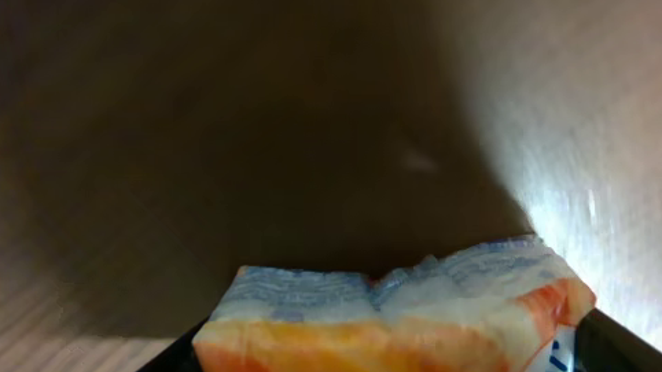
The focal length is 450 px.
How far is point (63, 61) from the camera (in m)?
0.075
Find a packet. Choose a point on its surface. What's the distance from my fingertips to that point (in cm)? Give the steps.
Where the fingertips would meet: at (386, 334), depth ≈ 9.5 cm
Packet: at (438, 343), depth ≈ 6.9 cm
Forward = object depth - fingertip depth = 6.9 - 9.5 = -2.6 cm
Right of the fingertips ≈ 0.8 cm
Down from the fingertips ≈ -0.8 cm
Total distance = √(forward² + right² + down²) = √((-2.6)² + 0.8² + (-0.8)²) = 2.8 cm
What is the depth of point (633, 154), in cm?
9.4
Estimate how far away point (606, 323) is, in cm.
7.5
